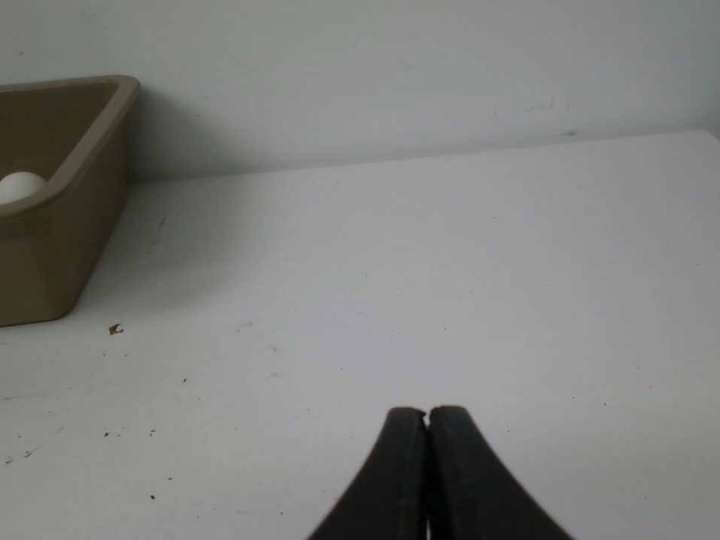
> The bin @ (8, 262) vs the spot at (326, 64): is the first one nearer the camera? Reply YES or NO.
YES
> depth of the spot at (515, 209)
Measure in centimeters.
That's 49.9 centimeters.
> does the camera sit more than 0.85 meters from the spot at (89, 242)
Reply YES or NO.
NO
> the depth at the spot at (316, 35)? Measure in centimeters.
Looks like 53.7 centimeters.
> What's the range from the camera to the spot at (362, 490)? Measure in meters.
0.087 meters.
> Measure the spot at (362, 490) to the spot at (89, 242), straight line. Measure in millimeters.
The distance is about 419 millimeters.
